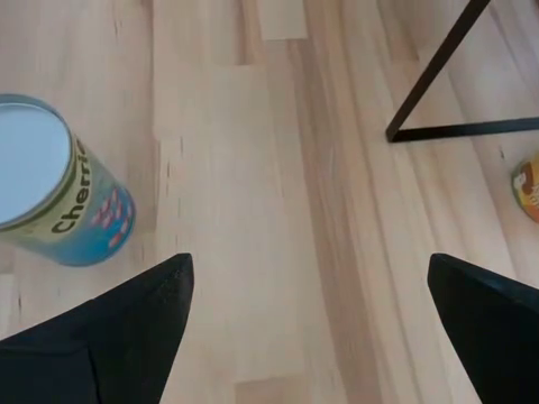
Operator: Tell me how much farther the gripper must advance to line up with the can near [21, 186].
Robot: Roughly 5.6 cm.
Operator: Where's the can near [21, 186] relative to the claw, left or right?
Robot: Left.
